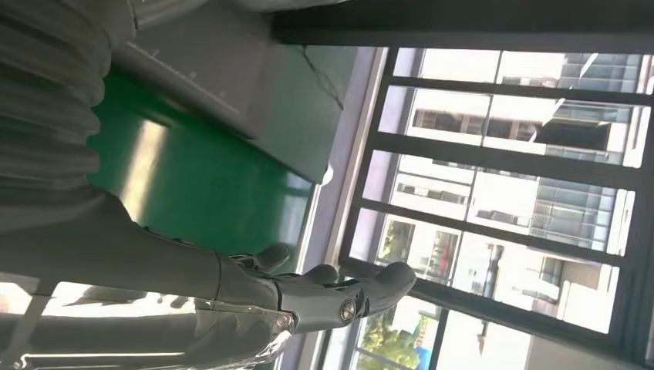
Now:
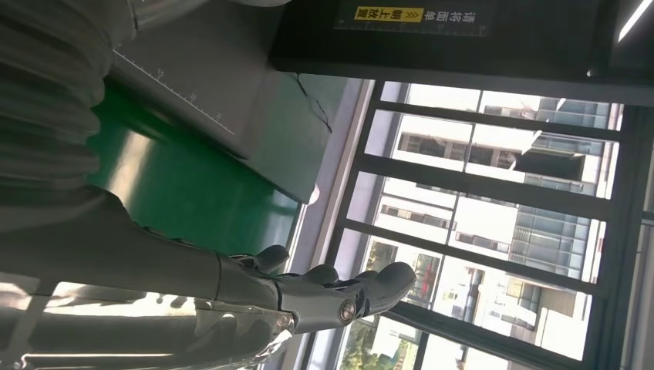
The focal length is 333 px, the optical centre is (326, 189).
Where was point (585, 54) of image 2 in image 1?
[624, 0]
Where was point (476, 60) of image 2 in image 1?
[496, 18]
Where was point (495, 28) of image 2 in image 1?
out of view
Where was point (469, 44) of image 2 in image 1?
[488, 0]
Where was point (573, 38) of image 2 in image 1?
out of view
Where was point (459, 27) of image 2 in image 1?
out of view
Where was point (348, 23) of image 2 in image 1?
out of view
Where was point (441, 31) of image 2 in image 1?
out of view
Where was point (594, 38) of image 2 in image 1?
out of view
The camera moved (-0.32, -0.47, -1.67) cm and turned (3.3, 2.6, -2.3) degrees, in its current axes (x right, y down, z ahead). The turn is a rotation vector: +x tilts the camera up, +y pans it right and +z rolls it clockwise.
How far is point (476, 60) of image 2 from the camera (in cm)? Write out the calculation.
In image 1: (496, 18)
Lens distortion: small
Without the rotation = (496, 18) rotated by (-3.3, -2.6, 2.3) degrees = (479, 51)
Parallax in y = 51 - 60 = -9 px, too small to triangulate
Estimated depth ≈ 38.8 cm
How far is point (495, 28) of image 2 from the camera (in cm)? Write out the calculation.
In image 1: out of view, so can't triangulate
Estimated depth ≈ 38.7 cm
